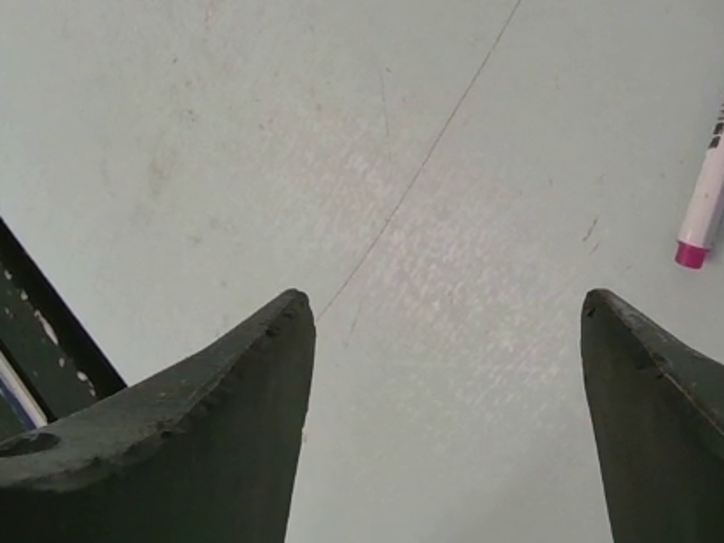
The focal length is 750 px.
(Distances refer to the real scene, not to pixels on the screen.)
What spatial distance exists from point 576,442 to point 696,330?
6.2 cm

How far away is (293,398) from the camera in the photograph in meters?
0.136

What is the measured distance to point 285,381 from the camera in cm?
12.9

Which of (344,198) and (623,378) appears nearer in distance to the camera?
(623,378)

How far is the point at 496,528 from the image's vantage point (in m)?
0.294

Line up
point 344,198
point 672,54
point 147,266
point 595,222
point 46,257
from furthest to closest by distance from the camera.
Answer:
point 46,257 > point 147,266 > point 344,198 > point 595,222 > point 672,54

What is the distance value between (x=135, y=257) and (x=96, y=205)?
0.038 metres

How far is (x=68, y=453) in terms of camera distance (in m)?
0.078

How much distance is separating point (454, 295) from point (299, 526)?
0.142m

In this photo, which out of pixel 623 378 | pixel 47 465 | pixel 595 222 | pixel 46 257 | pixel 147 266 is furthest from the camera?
pixel 46 257

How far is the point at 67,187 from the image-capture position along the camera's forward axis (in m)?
0.418

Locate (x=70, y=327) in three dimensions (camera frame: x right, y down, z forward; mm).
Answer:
(-160, 30, 440)

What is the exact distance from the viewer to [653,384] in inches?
3.63

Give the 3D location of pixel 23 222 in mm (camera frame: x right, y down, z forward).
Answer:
(-189, -29, 445)

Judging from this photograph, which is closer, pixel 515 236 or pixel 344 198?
pixel 515 236

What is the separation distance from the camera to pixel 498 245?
10.77 inches

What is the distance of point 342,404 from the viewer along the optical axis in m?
0.330

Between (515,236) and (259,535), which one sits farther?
(515,236)

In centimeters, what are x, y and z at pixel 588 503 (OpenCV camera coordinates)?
(8.2, 8.4, 27.0)

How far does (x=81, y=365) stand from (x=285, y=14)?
0.764 ft

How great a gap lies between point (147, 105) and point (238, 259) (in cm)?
9.1

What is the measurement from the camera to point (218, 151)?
34.9 centimetres

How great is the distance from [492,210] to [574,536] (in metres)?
0.123
